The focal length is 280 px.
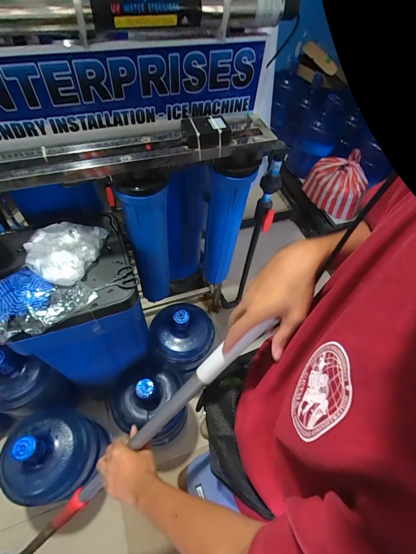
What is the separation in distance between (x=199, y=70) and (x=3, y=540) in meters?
1.530

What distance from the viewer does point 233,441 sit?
0.426 metres

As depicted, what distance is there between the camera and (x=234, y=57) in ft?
1.924

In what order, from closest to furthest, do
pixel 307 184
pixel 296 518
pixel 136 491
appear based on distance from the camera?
1. pixel 296 518
2. pixel 136 491
3. pixel 307 184

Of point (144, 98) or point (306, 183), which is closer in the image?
point (144, 98)

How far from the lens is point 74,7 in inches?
17.92

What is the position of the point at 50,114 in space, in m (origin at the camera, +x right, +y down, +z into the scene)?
(-0.311, -0.321, 0.559)

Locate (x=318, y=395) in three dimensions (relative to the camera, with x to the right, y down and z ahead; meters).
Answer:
(0.089, 0.096, 0.229)

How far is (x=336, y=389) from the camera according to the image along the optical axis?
0.210 meters

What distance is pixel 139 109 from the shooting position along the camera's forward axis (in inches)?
24.16

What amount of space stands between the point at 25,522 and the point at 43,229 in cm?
104.8

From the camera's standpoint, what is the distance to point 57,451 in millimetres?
846

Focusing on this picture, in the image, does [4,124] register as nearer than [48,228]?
Yes

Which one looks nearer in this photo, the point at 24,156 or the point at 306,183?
the point at 24,156

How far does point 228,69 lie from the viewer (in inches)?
23.79

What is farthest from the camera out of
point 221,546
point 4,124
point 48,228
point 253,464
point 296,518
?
point 48,228

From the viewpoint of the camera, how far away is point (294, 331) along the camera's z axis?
0.332 meters

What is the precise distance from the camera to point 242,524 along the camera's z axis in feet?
1.038

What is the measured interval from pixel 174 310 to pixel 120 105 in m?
0.720

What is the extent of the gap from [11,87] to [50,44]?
10.8cm

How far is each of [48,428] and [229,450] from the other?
0.693 metres

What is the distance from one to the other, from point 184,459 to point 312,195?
1525 millimetres

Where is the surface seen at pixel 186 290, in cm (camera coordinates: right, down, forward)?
(-11.3, 6.9, 146.9)
